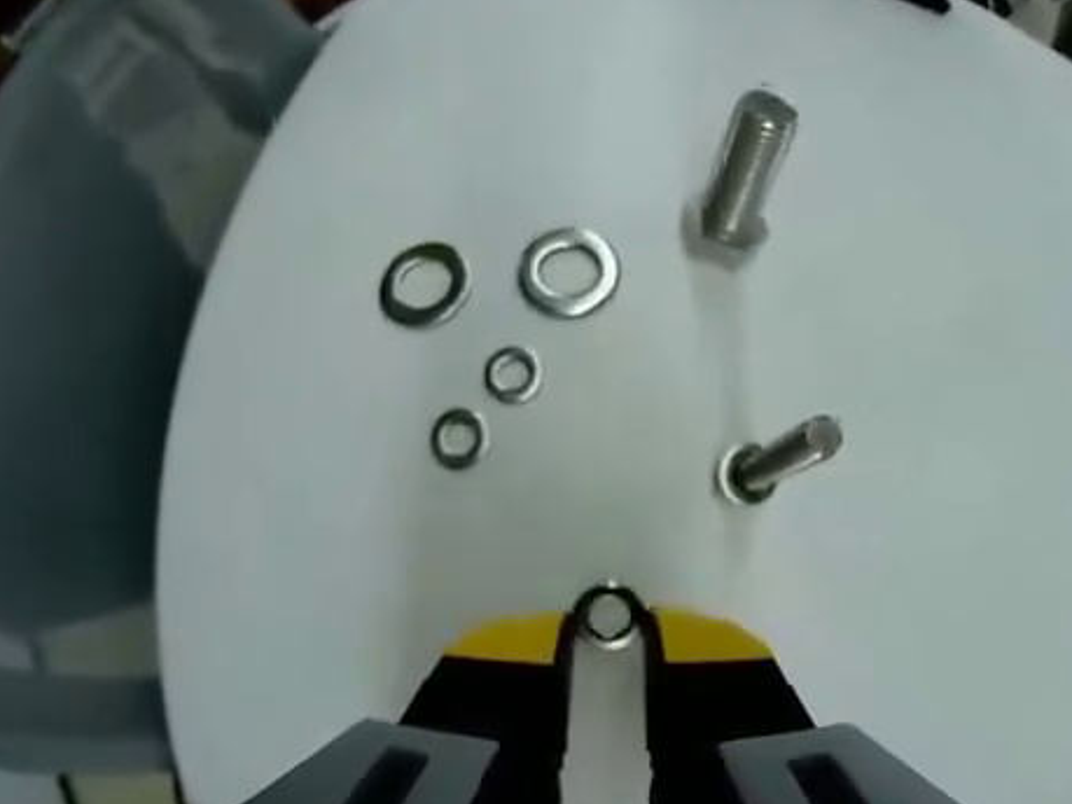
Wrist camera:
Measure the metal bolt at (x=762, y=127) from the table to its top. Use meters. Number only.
0.067

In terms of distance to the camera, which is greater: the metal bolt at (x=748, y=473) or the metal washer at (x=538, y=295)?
metal washer

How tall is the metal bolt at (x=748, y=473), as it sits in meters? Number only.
0.060

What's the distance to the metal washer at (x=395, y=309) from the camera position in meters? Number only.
0.169

